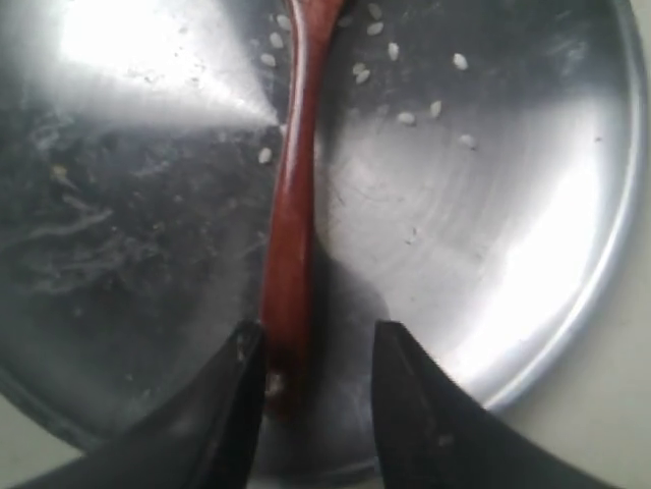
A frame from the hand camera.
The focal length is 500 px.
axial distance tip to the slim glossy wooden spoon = 17 mm
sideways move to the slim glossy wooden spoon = 9 mm left
